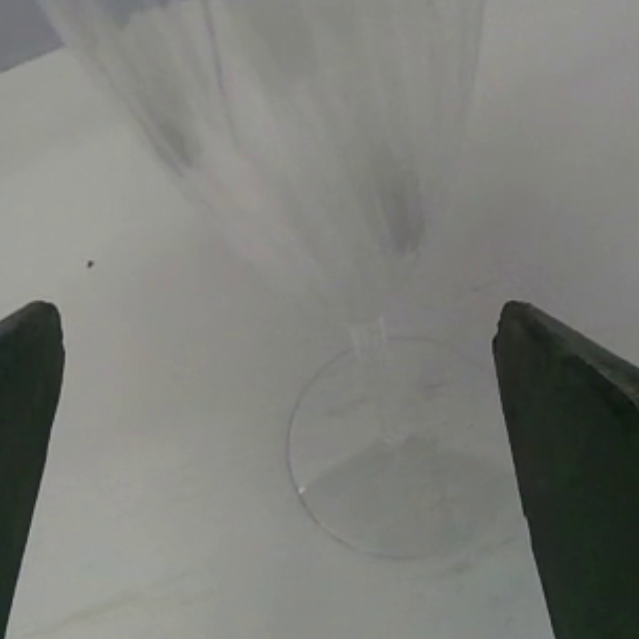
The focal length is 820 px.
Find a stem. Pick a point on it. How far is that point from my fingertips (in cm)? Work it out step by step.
Where the fingertips would meet: pixel (277, 317), depth ≈ 14.9 cm
Stem: pixel (381, 387), depth ≈ 22.7 cm
Ahead = object depth - fingertip depth = 22.7 - 14.9 = 7.8 cm
Right of the fingertips ≈ 2.8 cm
Down from the fingertips ≈ 2.8 cm
Total distance = √(ahead² + right² + down²) = √(7.8² + 2.8² + 2.8²) = 8.7 cm
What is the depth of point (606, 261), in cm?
23.4
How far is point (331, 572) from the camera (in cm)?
20.1
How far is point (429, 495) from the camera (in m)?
0.207
